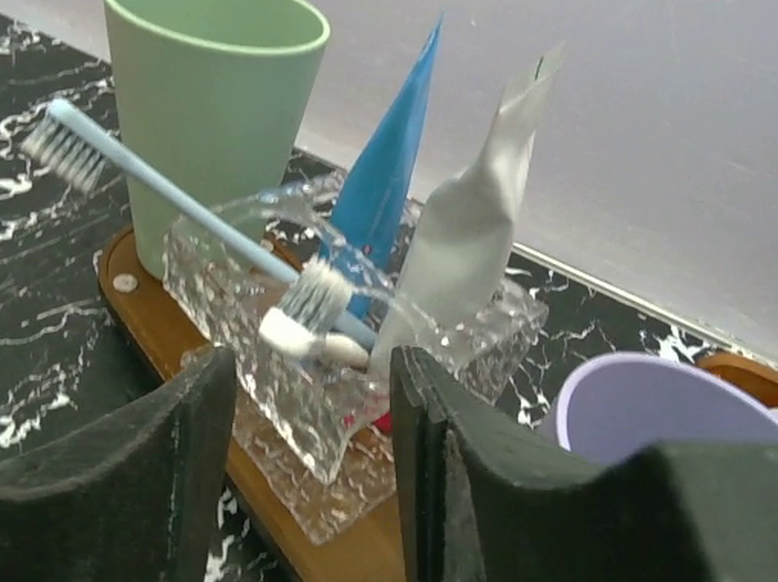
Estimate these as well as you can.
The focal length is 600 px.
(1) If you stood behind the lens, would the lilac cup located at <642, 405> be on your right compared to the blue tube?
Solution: Yes.
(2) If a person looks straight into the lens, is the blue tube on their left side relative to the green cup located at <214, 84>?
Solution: Yes.
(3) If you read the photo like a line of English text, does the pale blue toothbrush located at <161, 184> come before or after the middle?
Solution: Before.
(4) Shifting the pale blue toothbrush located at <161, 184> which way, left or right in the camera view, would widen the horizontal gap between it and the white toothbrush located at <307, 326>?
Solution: Left.
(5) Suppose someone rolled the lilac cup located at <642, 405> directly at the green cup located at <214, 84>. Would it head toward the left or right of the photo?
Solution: Left.
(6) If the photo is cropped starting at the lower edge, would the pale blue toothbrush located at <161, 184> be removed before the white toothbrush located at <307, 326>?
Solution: No.
